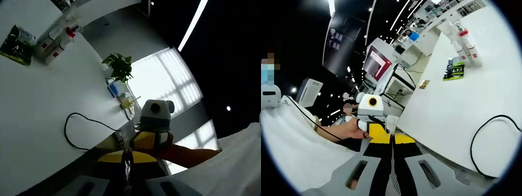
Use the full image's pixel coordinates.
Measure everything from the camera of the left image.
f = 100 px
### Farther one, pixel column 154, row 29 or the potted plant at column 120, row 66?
Pixel column 154, row 29 is the more distant one.

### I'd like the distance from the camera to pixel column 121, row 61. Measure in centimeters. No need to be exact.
Approximately 116 centimeters.

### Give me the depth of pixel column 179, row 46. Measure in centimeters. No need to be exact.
That's 213 centimeters.

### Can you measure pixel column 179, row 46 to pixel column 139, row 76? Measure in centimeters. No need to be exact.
I'd say 132 centimeters.

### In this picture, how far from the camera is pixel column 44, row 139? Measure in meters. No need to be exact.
It's 0.15 meters away.

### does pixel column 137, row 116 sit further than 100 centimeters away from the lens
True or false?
true

